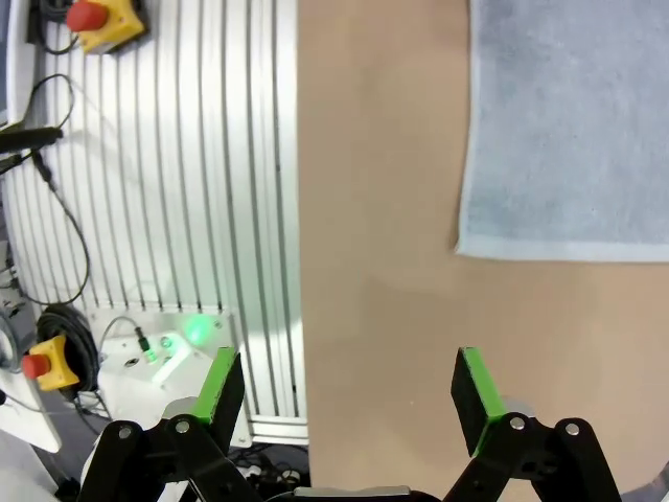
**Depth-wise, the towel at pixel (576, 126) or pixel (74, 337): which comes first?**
the towel at pixel (576, 126)

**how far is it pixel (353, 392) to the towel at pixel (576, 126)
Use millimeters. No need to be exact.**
309 mm

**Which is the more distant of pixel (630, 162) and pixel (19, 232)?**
pixel (19, 232)

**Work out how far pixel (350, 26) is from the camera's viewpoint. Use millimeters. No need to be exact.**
244 mm

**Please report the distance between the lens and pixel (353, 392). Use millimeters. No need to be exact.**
344 mm

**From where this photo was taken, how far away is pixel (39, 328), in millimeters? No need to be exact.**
506 mm

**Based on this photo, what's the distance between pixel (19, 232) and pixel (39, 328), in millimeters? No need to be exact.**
169 mm

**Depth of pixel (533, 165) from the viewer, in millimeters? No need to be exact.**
267 mm

